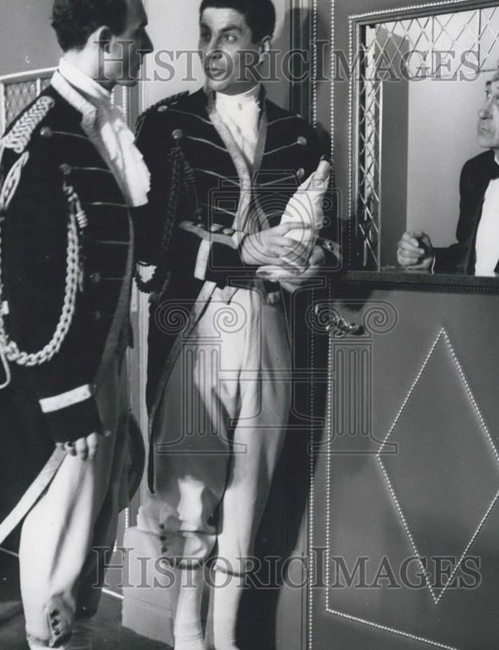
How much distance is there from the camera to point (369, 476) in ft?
7.31

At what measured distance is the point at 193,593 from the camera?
2204 mm

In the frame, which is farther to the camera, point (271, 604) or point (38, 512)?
point (271, 604)

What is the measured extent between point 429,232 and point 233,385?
2.25 ft

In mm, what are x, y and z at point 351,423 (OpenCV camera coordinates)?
(253, 245, 2234)

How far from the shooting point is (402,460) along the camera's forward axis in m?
2.17

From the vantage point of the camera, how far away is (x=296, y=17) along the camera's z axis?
7.09ft

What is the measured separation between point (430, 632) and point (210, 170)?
1216 millimetres

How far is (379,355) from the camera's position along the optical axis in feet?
7.19

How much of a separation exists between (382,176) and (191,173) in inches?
20.9

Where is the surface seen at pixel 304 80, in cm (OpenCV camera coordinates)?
(13, -59, 219)

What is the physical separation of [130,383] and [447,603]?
0.91 metres

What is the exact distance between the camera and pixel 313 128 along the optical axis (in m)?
2.20

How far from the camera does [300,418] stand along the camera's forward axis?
7.45 ft

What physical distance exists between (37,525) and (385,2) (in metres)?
1.40

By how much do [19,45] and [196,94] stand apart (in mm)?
423

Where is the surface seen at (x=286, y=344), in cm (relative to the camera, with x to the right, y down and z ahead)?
(9, 5, 221)

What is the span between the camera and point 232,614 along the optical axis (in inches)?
88.5

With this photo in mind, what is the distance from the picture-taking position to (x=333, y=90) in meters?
2.18

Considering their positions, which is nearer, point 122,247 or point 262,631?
point 122,247

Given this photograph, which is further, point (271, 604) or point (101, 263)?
point (271, 604)
